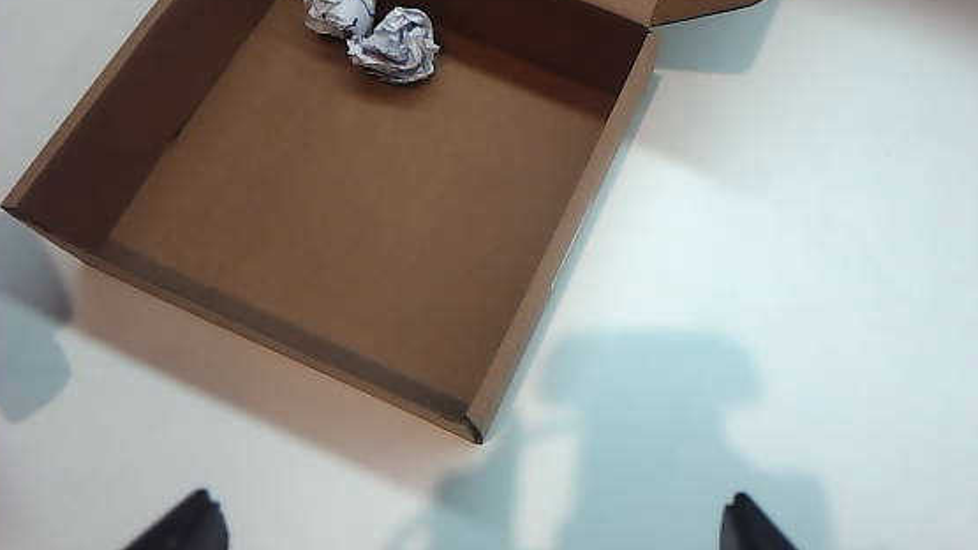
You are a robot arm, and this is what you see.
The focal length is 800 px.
the brown box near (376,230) sideways distance from gripper:
7.9 cm to the left
distance camera to the brown box:
37.5 cm
